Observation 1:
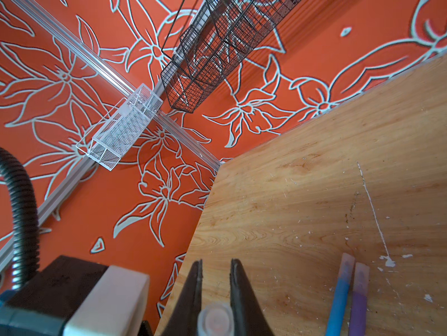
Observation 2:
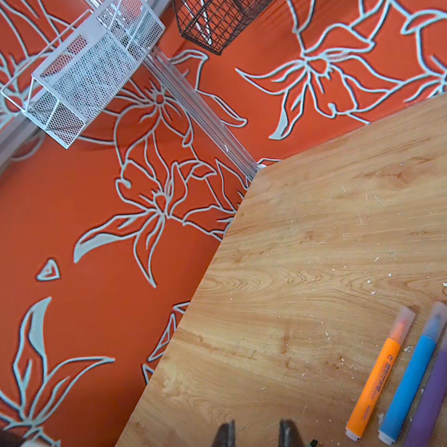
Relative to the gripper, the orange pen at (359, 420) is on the right.
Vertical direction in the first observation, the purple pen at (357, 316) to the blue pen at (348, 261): up.
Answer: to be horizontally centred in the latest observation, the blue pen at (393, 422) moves left.
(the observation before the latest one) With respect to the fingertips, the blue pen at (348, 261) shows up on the right side of the frame.
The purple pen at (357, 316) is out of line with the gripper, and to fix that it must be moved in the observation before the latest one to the left.
